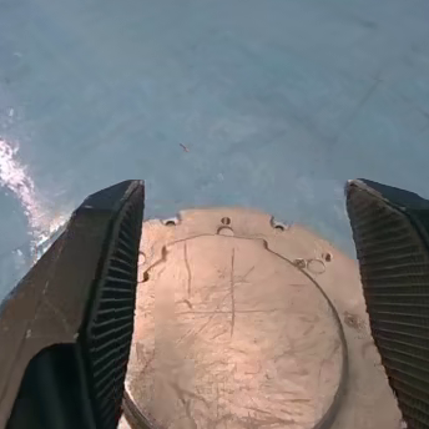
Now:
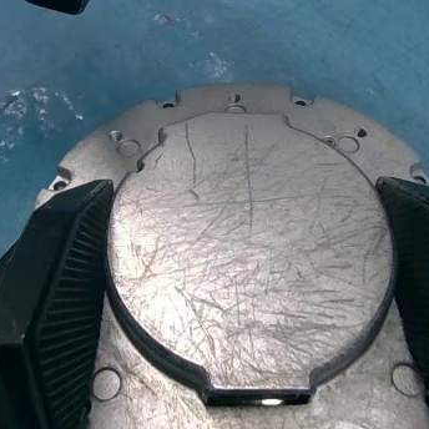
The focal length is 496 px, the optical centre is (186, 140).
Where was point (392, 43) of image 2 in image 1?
[370, 151]
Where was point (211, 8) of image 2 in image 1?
[218, 134]
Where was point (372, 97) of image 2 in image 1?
hidden
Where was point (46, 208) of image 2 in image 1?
on the gripper
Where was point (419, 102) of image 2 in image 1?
hidden
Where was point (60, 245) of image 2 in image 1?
on the gripper
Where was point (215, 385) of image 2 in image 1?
out of view
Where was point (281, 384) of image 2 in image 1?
out of view
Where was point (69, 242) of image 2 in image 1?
on the gripper
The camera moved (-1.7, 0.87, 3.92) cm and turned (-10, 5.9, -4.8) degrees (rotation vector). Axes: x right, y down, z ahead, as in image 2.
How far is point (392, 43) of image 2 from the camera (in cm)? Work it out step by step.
Same point in image 1: (370, 151)
Lens distortion: small
Corrected for the turn = (370, 151) rotated by (10, -5.9, 4.8) degrees = (317, 78)
Shift in x = 317 - 392 = -75 px
Pixels from centre = 317 - 186 = 131 px
Depth = (focal length · move right - pixels from centre · move ahead) / shift = (496 · (-1.7) - 131 · 3.92) / (-75) = (-843.2 - 513.52) / (-75) = -1356.72 / (-75) = 18.1 cm
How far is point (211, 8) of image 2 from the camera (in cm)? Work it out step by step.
Same point in image 1: (218, 134)
Lens distortion: small
Corrected for the turn = (218, 134) rotated by (10, -5.9, 4.8) degrees = (171, 47)
Shift in x = 171 - 211 = -40 px
Pixels from centre = 171 - 186 = -15 px
Depth = (focal length · move right - pixels from centre · move ahead) / shift = (496 · (-1.7) - (-15) · 3.92) / (-40) = (-843.2 - (-58.8)) / (-40) = -784.4 / (-40) = 19.6 cm
